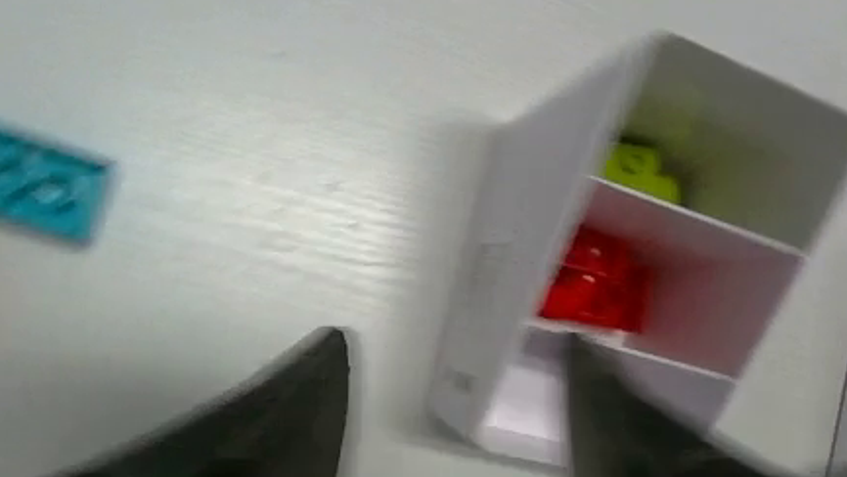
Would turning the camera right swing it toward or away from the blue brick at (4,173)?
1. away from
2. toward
1

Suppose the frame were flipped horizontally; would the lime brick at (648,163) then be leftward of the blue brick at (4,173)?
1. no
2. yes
2

